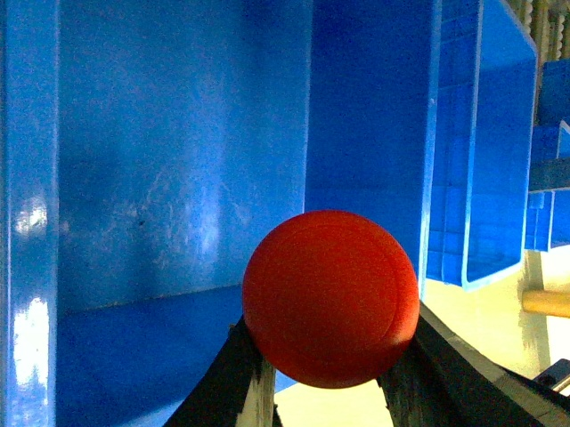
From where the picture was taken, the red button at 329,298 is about 71 millimetres away.
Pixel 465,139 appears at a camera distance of 449 millimetres.
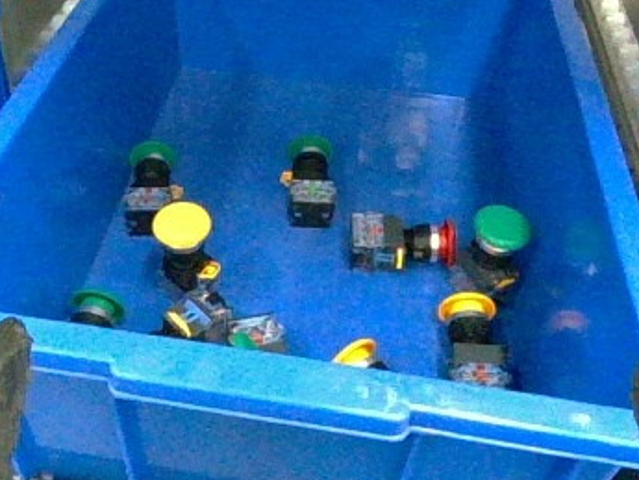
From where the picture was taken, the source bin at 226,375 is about 302 millimetres away.
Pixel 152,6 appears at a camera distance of 627 millimetres.
